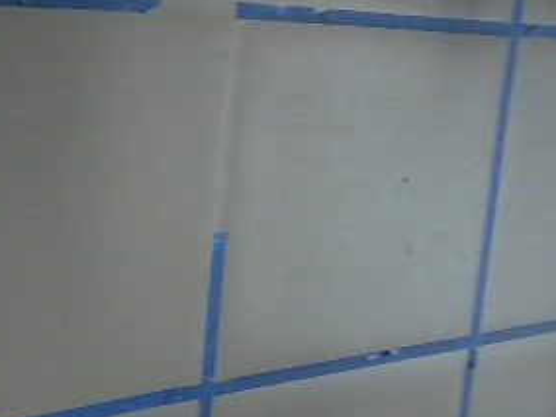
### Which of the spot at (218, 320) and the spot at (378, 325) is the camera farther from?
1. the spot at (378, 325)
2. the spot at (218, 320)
1

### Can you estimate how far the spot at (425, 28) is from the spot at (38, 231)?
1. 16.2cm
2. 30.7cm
2

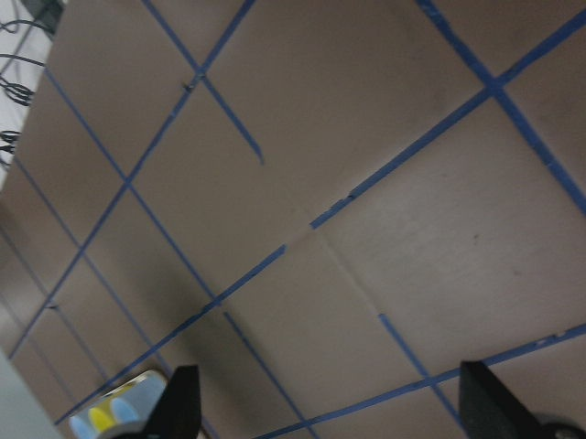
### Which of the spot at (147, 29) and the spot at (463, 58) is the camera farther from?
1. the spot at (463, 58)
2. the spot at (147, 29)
2

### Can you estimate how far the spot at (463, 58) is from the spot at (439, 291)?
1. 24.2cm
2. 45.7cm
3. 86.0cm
1

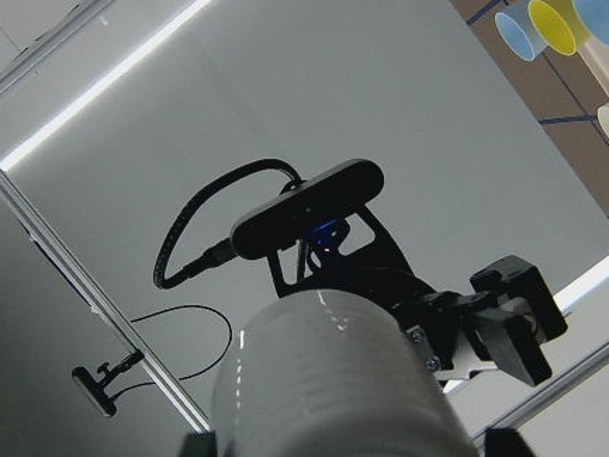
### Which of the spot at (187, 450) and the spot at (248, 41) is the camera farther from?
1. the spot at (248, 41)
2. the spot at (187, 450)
1

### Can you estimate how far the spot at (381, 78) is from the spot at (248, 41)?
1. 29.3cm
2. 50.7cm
2

